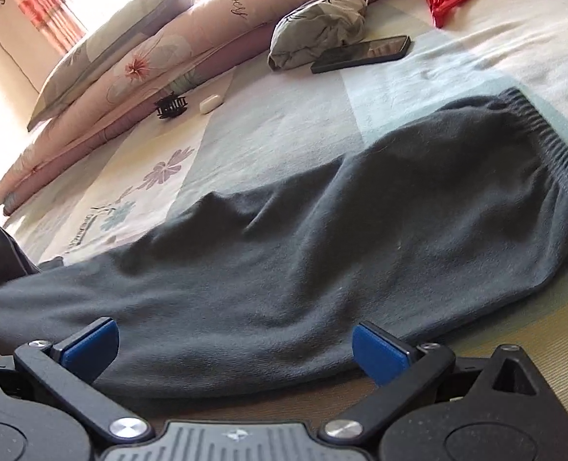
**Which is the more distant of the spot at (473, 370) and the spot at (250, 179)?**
The spot at (250, 179)

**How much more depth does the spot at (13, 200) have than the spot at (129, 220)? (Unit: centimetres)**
Roughly 76.7 centimetres

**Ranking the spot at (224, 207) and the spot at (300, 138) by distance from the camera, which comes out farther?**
The spot at (300, 138)

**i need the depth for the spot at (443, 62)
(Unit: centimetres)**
Roughly 37.7 centimetres

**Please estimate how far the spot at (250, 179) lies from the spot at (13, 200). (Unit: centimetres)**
Roughly 141.4 centimetres

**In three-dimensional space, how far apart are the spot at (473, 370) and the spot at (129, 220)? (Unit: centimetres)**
Roughly 48.6 centimetres

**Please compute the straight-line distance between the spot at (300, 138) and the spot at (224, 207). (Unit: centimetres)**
Roughly 13.4 centimetres

